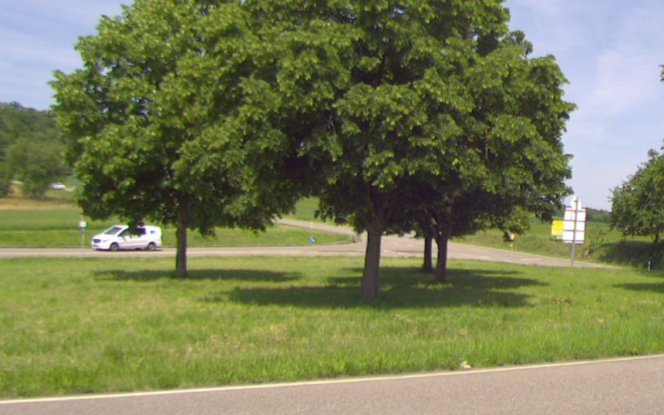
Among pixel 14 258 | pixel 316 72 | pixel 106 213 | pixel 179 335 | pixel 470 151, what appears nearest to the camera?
pixel 179 335

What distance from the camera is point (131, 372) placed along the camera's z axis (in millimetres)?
8850

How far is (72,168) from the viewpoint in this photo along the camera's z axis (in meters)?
31.0

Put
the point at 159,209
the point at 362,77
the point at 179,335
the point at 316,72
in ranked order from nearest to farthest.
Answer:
the point at 179,335, the point at 316,72, the point at 362,77, the point at 159,209

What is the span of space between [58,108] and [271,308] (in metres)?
16.8

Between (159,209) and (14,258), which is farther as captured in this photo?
(14,258)

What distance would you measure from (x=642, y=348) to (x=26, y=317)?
13.3 m

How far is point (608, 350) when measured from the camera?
9.99 meters

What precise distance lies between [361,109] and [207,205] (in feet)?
59.7

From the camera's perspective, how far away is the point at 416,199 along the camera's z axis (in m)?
23.0

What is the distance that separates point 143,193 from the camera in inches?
1307

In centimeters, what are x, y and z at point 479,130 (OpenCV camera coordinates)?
(364, -184, 1865)

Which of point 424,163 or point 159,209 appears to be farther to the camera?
point 159,209

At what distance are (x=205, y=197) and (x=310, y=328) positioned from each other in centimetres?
2246

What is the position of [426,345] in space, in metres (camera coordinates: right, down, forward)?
(1.37, 1.93, 11.03)

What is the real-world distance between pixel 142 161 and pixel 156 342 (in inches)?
732

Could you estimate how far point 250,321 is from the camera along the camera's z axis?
1678cm

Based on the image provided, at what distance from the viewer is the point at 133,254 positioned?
197 ft

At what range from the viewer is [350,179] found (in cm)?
1906

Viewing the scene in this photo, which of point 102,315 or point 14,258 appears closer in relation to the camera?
point 102,315

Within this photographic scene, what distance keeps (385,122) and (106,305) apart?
30.5 ft

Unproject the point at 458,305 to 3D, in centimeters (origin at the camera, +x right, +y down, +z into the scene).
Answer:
(356, 267, 2121)

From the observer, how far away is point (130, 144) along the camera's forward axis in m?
30.4
